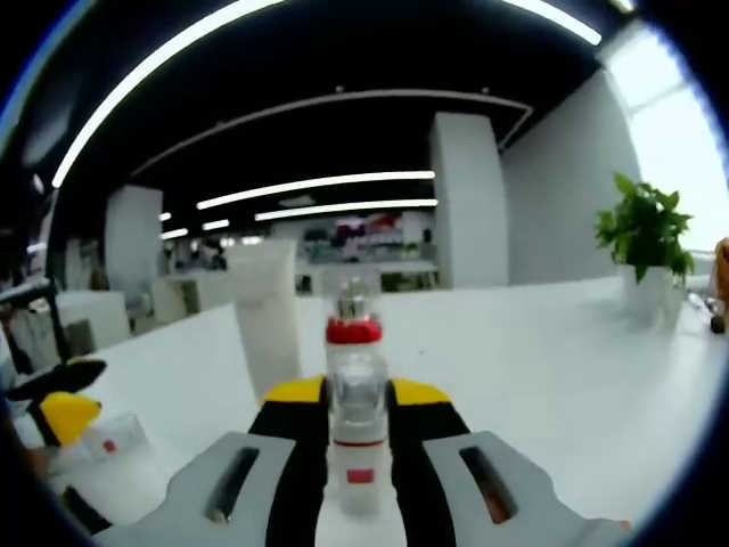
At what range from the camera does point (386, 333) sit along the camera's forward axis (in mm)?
514

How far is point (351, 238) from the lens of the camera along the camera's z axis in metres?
4.735

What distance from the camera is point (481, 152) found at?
7.733 feet

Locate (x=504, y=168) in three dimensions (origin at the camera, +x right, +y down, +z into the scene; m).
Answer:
(2.472, -1.788, 3.366)

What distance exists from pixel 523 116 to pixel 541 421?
3.520 metres

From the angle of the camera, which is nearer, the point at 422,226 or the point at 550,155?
the point at 550,155

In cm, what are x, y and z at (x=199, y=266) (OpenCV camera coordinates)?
(-309.7, -10.1, 389.3)

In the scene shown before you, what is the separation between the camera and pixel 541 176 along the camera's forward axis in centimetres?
231.1

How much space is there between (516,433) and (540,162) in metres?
3.434

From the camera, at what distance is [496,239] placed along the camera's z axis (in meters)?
2.452

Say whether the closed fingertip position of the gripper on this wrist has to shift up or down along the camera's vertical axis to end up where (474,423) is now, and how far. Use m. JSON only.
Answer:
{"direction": "down", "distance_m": 0.103}

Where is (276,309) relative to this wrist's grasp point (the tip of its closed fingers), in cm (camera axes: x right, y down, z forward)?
(-7.0, -2.9, 3.2)

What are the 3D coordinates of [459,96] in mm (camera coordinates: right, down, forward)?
(1089, -1937, 1984)

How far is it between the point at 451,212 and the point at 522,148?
1.806 metres

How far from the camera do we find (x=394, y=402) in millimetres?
85

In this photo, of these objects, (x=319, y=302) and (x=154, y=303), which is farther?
(x=154, y=303)

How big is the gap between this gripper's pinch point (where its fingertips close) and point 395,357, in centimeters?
27.7

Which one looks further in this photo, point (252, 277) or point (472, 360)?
point (472, 360)

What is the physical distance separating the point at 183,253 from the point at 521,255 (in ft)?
19.882

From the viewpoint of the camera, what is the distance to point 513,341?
0.378 meters

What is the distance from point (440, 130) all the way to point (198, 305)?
3.681 metres

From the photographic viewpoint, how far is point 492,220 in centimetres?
243.4

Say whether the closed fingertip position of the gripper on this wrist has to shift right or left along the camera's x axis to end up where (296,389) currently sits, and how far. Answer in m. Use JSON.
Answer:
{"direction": "left", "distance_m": 0.039}

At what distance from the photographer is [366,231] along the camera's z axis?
15.483ft

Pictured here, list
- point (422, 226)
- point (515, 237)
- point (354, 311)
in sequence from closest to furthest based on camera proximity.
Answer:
point (354, 311)
point (515, 237)
point (422, 226)

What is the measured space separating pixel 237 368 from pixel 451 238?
100.83 inches

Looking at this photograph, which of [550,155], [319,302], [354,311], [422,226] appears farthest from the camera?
[422,226]
